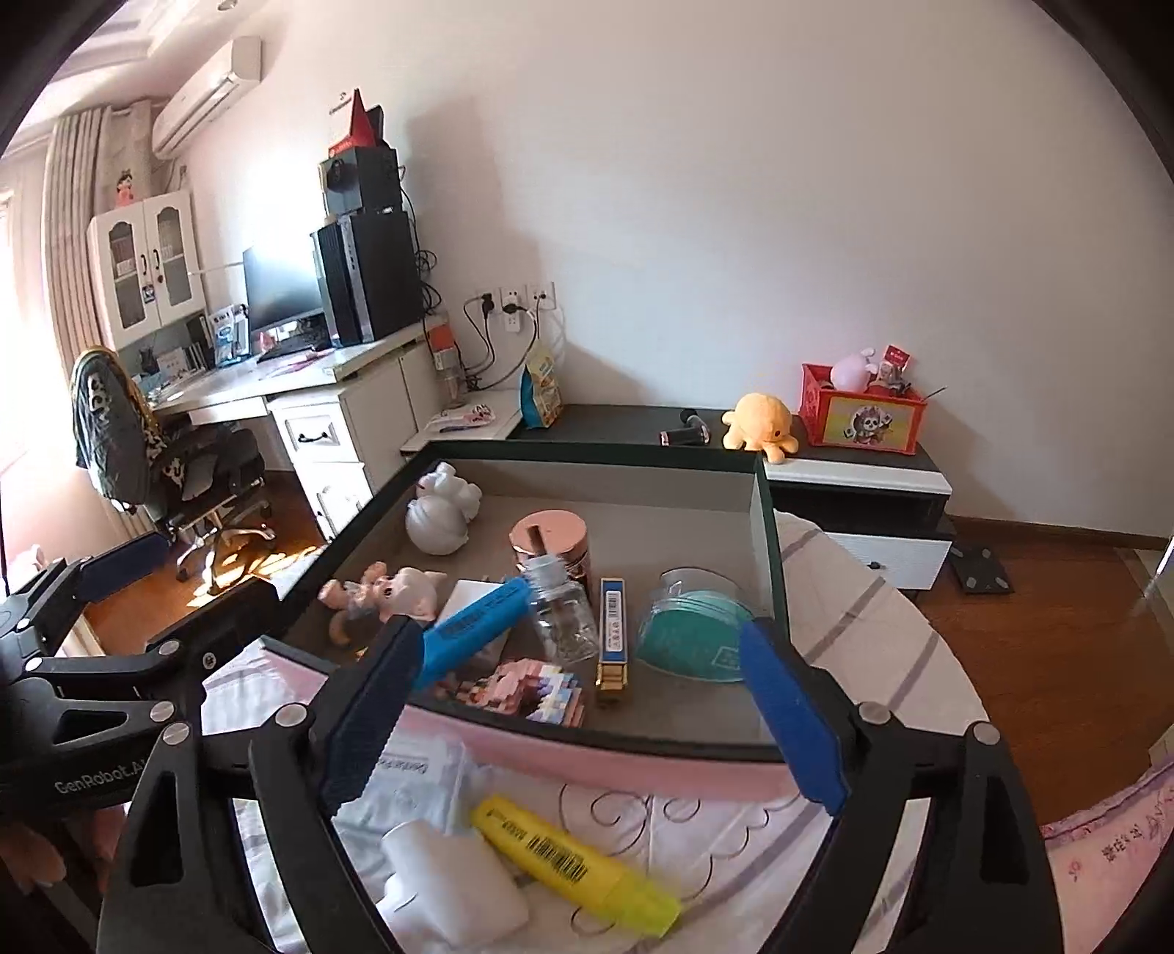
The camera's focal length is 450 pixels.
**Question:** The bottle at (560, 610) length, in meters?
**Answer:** Probably 0.059 meters.

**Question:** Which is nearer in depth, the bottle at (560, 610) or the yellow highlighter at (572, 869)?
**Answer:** The yellow highlighter sits closer.

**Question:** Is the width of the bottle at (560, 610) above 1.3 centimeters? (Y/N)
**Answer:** Y

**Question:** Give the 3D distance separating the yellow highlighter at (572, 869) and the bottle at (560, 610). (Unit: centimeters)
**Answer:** I'd say 13.0 centimeters.

